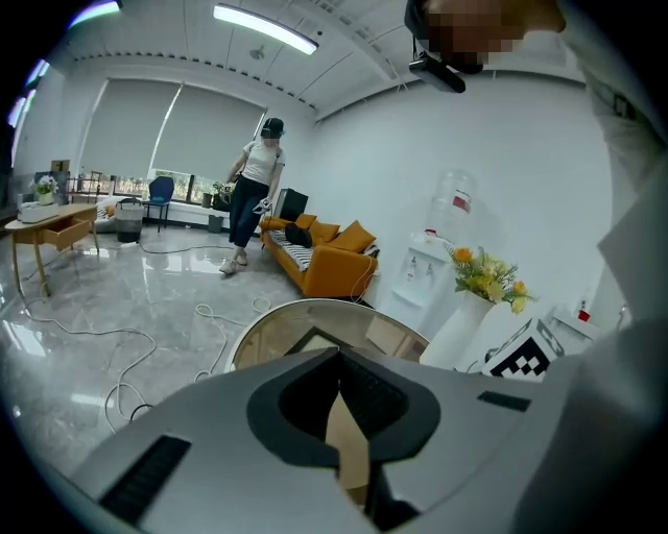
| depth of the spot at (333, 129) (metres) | 2.14 |
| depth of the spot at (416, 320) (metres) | 0.86 |
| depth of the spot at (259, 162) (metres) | 1.23 |
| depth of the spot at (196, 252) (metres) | 1.42 |
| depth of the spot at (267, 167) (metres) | 1.28 |
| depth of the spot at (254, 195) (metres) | 1.34 |
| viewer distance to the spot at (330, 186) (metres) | 2.10 |
